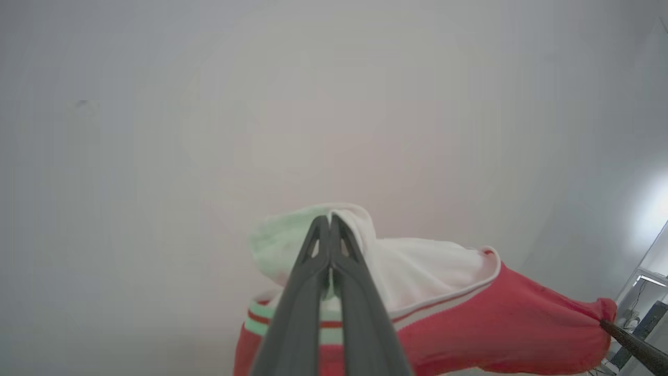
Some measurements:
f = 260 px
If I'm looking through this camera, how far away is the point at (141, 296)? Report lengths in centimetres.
About 32.2 cm.

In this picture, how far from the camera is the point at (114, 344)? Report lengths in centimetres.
About 32.1 cm.

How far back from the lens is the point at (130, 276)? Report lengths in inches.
About 12.3 in.

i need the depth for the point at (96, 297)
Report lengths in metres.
About 0.299 m.

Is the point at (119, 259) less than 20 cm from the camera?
No.

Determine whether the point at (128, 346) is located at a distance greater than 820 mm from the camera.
No.

